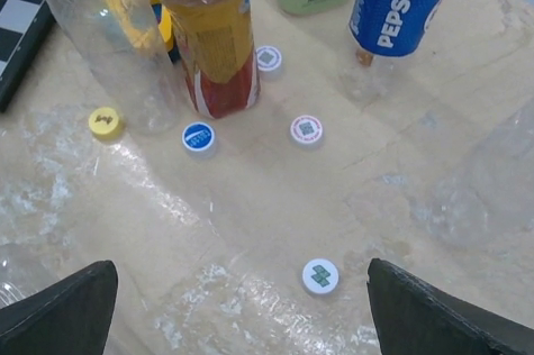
For the yellow cap at (105, 121) to get to the white cap at (319, 275), it must be dragged across the image to the right.
Along the image's vertical axis, the white cap at (319, 275) is displaced from the yellow cap at (105, 121) in this direction: down.
